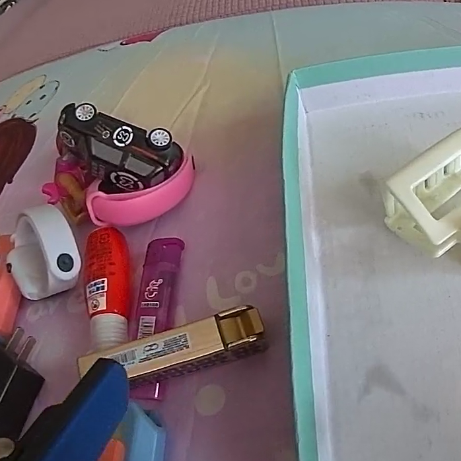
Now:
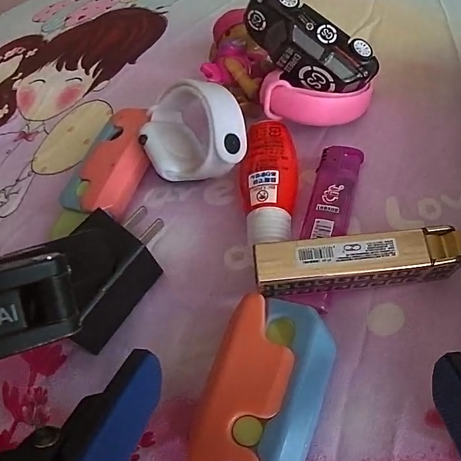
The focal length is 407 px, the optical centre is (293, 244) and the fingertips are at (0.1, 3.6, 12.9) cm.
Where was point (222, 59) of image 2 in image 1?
[58, 175]
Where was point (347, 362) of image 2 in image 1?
[181, 442]
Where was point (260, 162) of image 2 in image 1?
[93, 272]
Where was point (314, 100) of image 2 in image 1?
[125, 203]
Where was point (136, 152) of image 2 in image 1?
[9, 277]
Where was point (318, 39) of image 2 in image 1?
[115, 145]
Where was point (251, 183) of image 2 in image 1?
[88, 293]
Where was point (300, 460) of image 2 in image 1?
out of view
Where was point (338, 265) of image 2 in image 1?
[142, 365]
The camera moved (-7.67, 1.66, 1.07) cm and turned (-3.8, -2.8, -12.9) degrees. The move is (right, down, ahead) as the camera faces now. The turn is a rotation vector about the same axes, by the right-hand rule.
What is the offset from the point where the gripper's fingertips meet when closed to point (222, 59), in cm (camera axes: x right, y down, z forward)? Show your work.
In image 1: (58, 175)
Lens distortion: too large to triangulate
Depth ≈ 20.1 cm
Right of the camera ≈ -3.8 cm
Down from the camera ≈ -10.0 cm
Offset = (right, down, depth) - fingertips = (-3.8, -10.0, 20.1) - (0.1, 3.6, 12.9) = (-3.9, -13.6, 7.2) cm
Between the fingers? no
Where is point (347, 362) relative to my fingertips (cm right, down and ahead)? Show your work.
In image 1: (181, 442)
Lens distortion: too large to triangulate
Depth ≈ 14.8 cm
Right of the camera = (x - centre x) * depth / focal length = (347 - 293) * 14.8 / 407 = 2.0 cm
Down from the camera = (y - centre y) * depth / focal length = (362 - 244) * 14.8 / 407 = 4.3 cm
Offset = (right, down, depth) - fingertips = (2.0, 4.3, 14.8) - (0.1, 3.6, 12.9) = (1.9, 0.7, 1.9) cm
Between the fingers? no
